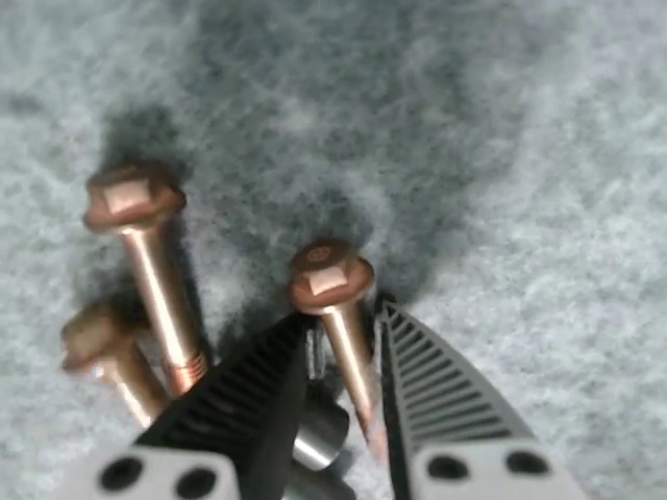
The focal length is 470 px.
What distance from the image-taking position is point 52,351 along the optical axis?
12.4 centimetres

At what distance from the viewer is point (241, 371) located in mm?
101

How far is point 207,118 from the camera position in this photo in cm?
10.2

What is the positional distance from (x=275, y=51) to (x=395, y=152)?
0.109 ft

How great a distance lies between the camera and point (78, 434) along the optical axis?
13.5cm

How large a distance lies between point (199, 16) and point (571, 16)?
0.075m

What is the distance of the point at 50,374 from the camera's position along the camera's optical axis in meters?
0.126

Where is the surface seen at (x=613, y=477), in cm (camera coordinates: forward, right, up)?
(14.6, 8.7, -7.1)

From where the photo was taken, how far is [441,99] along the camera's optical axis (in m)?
0.102

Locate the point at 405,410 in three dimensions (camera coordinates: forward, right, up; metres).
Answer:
(0.088, 0.013, -0.030)

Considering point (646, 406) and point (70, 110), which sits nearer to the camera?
point (70, 110)

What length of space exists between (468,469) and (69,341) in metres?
0.091

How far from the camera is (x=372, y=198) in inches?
4.32

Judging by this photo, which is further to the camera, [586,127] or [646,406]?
[646,406]

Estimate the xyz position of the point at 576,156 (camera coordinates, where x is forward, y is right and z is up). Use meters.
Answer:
(0.107, 0.055, 0.021)

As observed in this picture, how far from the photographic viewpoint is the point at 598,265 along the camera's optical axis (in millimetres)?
118

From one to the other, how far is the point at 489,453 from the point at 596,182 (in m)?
0.070

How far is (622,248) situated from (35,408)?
0.528ft

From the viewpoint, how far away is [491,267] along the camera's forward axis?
4.62 inches

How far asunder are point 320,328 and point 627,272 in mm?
79

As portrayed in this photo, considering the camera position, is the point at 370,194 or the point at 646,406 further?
the point at 646,406
